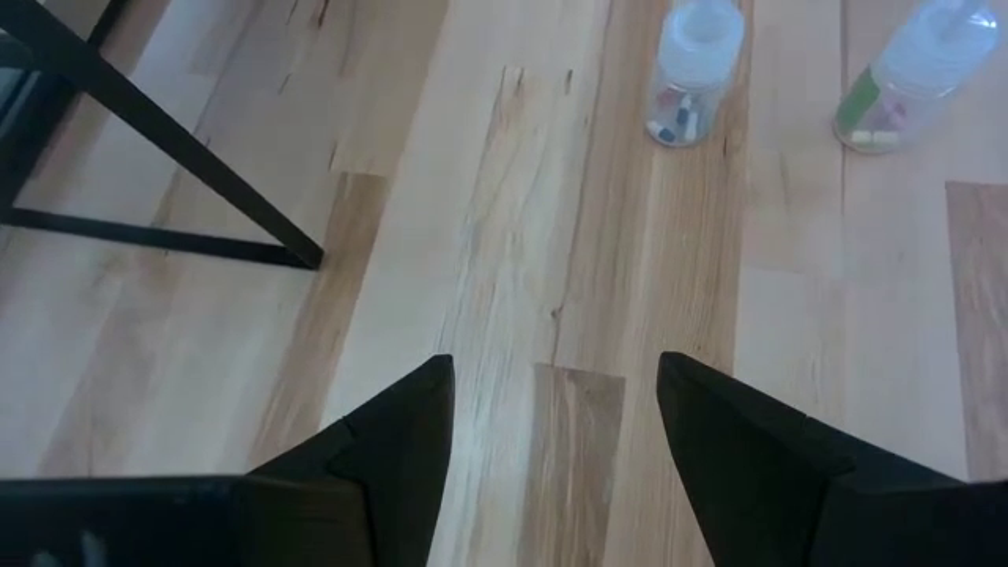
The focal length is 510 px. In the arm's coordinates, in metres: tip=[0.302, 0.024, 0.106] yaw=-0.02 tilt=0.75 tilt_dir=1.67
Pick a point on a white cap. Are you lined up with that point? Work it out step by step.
White cap: pixel (704, 24)
Spot straight below the gripper: (563, 438)
Offset right in the picture ≈ 0.064 m
Offset up in the picture ≈ 0.155 m
Picture right, in the arm's axes = (cos(yaw), sin(yaw)) = (cos(-0.02), sin(-0.02)) = (1.000, -0.020)
Picture up, in the arm's axes = (-sin(yaw), cos(yaw)) = (0.020, 1.000)
Move = offset right × picture right + offset up × picture up = 0.064 × (1.000, -0.020) + 0.155 × (0.020, 1.000) = (0.067, 0.154) m
Target = tip + move = (0.302, 0.024) + (0.067, 0.154) = (0.369, 0.178) m
Distance to move = √(0.067² + 0.154²) = 0.168 m
Lined up (within 0.02 m)? 0.168 ≥ 0.02, so no
